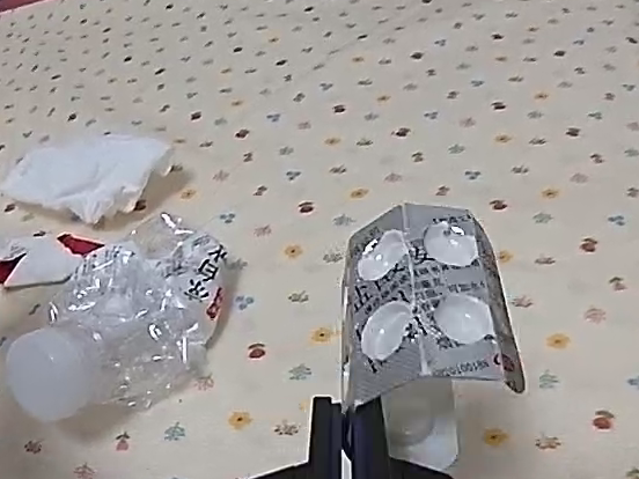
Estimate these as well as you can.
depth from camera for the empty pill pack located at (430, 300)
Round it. It's roughly 12 centimetres from the lens.
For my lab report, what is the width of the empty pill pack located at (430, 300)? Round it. Somewhere near 3 centimetres.
